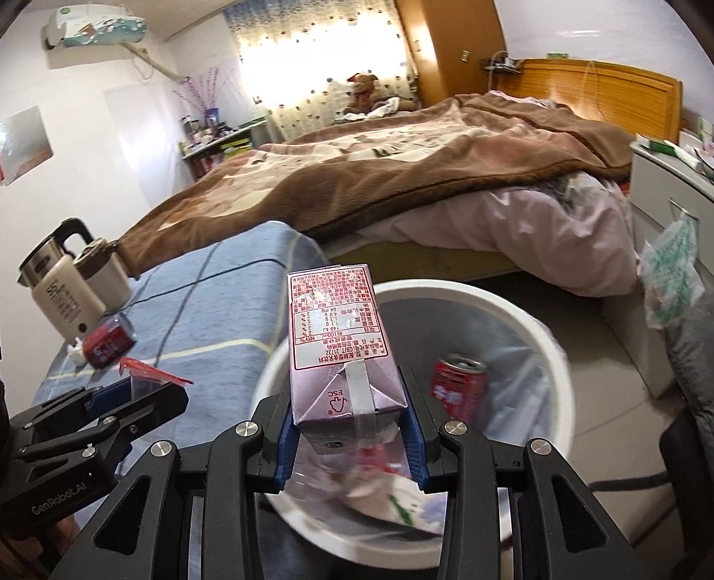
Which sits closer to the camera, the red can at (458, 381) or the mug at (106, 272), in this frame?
the red can
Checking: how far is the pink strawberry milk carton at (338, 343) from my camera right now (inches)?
4.0 in
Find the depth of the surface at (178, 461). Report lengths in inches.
2.4 in
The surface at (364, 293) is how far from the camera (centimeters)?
11.8 cm
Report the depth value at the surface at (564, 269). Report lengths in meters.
0.570 m
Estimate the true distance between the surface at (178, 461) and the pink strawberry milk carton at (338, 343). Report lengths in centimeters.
6.7 cm
